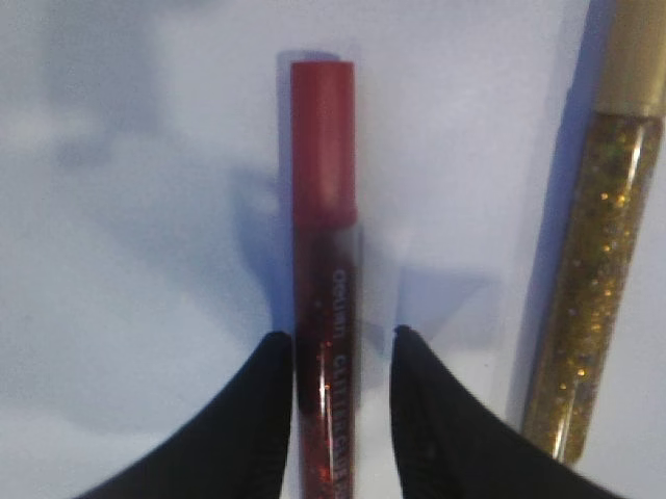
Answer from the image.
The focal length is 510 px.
Query: Across and up/down, how far is the gold glitter glue tube seen at (622, 140) from where the TCP is pointing in centimetres?
Result: 5.6 right, 5.3 up
Query: From where this photo was taken, how far away is the gold glitter glue tube seen at (622, 140) in centimetres? Just the number.
Result: 10.4
